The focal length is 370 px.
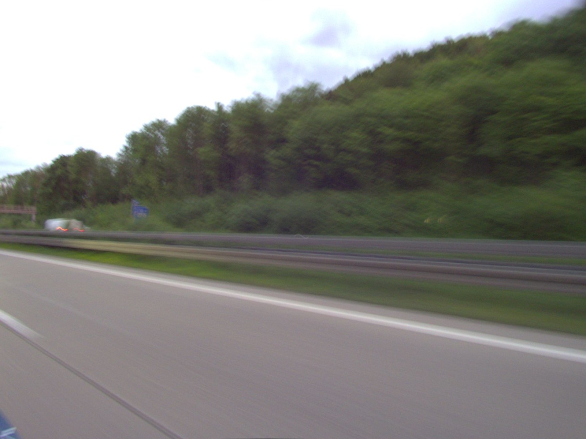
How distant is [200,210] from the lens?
170 ft

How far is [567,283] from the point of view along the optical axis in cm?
561

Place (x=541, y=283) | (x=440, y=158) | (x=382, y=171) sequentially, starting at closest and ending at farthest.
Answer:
(x=541, y=283), (x=440, y=158), (x=382, y=171)

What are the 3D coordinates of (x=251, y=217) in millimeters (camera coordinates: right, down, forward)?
(-5163, -219, 44839)

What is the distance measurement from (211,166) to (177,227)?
47.0 m

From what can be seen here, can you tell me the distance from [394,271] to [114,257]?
11145mm

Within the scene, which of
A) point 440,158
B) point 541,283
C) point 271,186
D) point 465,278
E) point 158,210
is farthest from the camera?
point 158,210

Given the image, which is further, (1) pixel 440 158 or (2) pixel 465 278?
(1) pixel 440 158

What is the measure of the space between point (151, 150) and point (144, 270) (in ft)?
230

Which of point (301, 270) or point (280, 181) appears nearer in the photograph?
point (301, 270)

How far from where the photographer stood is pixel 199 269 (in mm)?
10696

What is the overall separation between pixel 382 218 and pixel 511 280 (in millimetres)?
28815

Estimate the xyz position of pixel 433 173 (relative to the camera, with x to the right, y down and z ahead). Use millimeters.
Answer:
(14111, -4529, 37999)

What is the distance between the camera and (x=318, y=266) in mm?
8104

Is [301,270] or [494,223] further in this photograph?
[494,223]

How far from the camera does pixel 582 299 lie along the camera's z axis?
6.66 meters

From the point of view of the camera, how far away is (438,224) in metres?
30.8

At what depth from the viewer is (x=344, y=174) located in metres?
45.8

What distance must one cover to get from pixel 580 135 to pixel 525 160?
377 centimetres

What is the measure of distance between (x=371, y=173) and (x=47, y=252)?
1248 inches

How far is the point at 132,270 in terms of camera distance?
11485mm

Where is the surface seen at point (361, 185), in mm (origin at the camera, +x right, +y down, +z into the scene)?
(8624, -4225, 47056)

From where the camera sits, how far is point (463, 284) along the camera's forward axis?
710 cm
